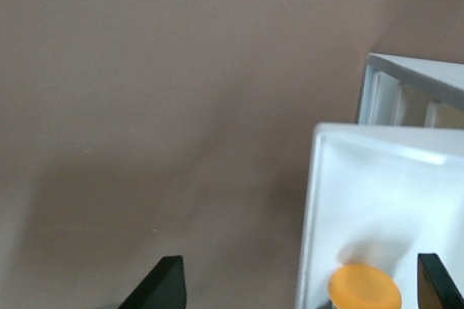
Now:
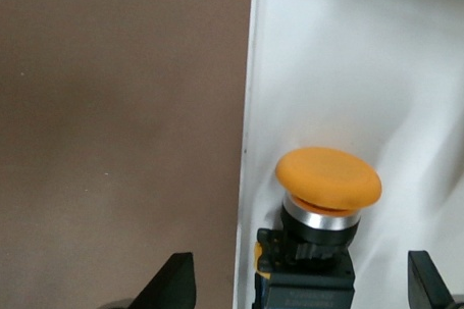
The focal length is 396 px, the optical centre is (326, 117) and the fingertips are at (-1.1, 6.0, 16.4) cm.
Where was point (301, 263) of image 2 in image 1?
out of view
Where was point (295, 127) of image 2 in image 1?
[341, 252]
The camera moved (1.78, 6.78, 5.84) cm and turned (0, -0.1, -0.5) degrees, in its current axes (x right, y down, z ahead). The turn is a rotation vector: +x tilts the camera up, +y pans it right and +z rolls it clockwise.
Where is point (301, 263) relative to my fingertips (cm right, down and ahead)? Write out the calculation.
Same point in image 1: out of view, so can't triangulate
Estimated depth ≈ 13.9 cm
Right of the camera = (x − centre x) × depth / focal length = (301 − 326) × 13.9 / 396 = -0.9 cm
Down from the camera = (y − centre y) × depth / focal length = (263 − 117) × 13.9 / 396 = 5.1 cm
From the fingertips = (right, down, depth) − fingertips = (-0.9, 5.1, 13.9) − (-1.1, 6.0, 16.4) = (0.2, -0.9, -2.5) cm
Between the fingers? maybe
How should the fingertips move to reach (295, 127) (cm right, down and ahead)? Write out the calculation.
Same point in image 1: (341, 252)
Lens distortion: small
With the camera's turn undone = (341, 252) rotated by (0, 0.1, 0.5) degrees = (341, 252)
Shift in y = 252 − 127 = 125 px
Pixels from centre = 252 − 117 = 135 px
Depth = (focal length × move down − pixels from centre × move ahead) / shift = (396 × 6.78 − 135 × 5.84) / 125 = (2684.88 − 788.4) / 125 = 1896.48 / 125 = 15.2 cm
Right of the camera = (x − centre x) × depth / focal length = (295 − 326) × 15.2 / 396 = -1.2 cm
Down from the camera = (y − centre y) × depth / focal length = (127 − 117) × 15.2 / 396 = 0.4 cm
From the fingertips = (right, down, depth) − fingertips = (-1.2, 0.4, 15.2) − (-1.1, 6.0, 16.4) = (-0.1, -5.6, -1.2) cm
Between the fingers? no
